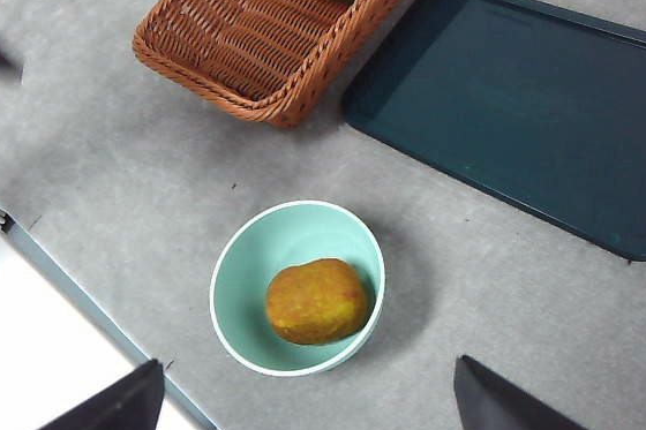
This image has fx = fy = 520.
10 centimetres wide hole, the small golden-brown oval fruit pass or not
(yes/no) yes
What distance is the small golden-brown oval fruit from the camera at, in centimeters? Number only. 33.6
